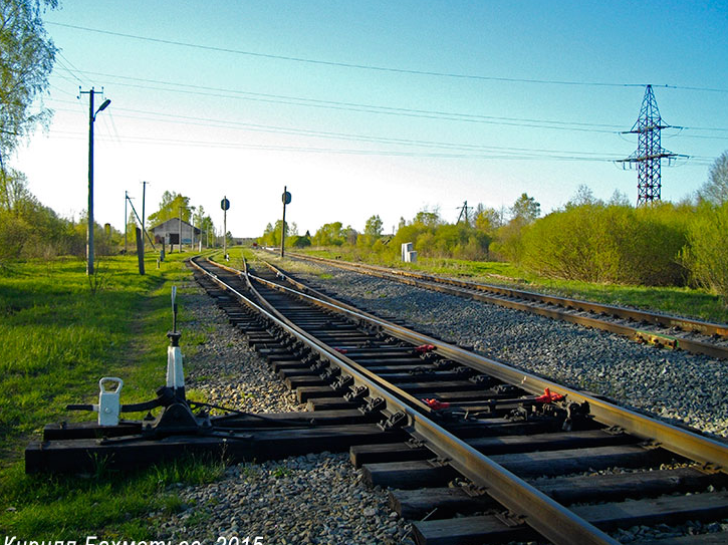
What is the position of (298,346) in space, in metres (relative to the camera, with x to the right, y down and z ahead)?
(-0.87, 0.99, 7.62)

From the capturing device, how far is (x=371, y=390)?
5.02 m

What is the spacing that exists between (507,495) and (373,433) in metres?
1.42

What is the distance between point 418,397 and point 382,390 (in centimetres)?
46

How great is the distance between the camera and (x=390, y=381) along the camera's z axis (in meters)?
5.94

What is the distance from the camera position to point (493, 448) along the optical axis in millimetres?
4035

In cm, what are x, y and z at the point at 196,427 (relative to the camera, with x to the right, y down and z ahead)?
(-121, 112, 413)

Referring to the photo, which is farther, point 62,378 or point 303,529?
point 62,378

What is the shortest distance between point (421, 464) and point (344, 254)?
134 feet

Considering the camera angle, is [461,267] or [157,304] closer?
[157,304]

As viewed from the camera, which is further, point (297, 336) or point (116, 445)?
point (297, 336)

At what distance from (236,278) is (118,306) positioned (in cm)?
734

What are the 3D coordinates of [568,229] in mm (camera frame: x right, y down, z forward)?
(7076, -1496, 19856)

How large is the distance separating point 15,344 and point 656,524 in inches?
320

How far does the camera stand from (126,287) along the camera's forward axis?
1869cm

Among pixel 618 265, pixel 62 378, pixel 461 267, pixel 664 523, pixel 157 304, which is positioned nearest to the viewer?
pixel 664 523

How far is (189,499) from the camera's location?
11.4ft

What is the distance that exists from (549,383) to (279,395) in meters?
2.60

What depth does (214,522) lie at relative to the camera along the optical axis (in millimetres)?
3194

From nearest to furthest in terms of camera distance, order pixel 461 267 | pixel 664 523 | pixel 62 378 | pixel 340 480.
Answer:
pixel 664 523
pixel 340 480
pixel 62 378
pixel 461 267

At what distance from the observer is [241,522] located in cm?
318

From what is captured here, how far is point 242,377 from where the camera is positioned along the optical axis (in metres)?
6.56

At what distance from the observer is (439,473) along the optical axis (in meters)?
3.59
